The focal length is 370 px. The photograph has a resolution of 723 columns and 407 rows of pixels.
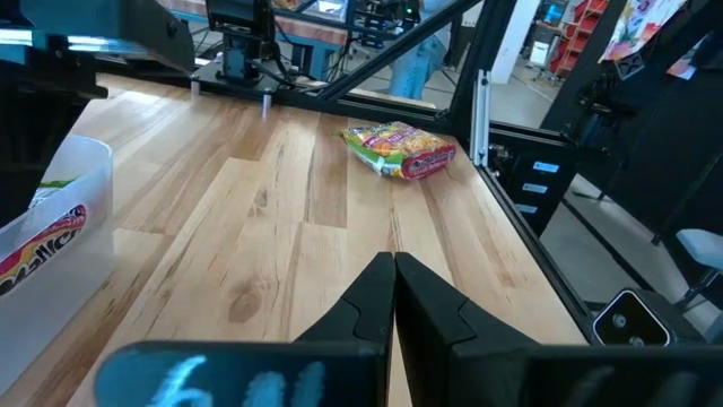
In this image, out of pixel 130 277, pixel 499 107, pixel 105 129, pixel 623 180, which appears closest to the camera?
pixel 130 277

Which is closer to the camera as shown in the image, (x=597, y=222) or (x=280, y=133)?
(x=280, y=133)

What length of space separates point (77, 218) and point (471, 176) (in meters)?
0.42

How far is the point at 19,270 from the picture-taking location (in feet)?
0.53

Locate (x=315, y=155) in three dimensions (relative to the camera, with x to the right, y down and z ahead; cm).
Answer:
(-5.9, -6.2, 44.7)

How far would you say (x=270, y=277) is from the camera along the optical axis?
0.26 metres

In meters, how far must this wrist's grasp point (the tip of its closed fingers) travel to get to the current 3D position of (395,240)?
0.22

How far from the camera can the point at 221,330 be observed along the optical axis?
21.9 centimetres

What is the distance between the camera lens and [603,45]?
305.0 cm

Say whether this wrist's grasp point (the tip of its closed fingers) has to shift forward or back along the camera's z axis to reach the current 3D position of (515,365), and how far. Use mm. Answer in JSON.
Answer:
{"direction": "back", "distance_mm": 69}

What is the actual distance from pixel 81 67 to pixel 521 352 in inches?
7.45

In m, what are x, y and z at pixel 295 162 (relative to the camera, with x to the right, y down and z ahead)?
(-0.079, -0.051, 0.422)

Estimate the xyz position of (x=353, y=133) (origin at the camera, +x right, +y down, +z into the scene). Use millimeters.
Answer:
(-14, -90, 457)

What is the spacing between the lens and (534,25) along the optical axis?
5001 millimetres

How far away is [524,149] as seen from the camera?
2.060ft

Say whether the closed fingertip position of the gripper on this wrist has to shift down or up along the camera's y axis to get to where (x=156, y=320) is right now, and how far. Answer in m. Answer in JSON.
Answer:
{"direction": "down", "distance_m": 0.048}

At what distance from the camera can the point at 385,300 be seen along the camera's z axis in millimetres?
73

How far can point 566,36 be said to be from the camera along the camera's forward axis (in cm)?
450.2

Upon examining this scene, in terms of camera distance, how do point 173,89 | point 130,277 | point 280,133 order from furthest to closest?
point 173,89 > point 280,133 > point 130,277

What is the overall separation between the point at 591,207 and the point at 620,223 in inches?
8.69

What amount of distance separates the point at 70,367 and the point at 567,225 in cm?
270.8

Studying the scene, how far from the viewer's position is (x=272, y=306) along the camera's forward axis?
0.24m

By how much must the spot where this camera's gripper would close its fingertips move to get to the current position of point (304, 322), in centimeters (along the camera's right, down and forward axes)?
(-4.8, 5.6, 12.6)

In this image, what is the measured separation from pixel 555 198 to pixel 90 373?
27.58 inches

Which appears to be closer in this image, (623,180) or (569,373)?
(569,373)

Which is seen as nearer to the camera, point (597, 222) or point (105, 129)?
point (105, 129)

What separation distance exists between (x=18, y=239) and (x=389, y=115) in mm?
504
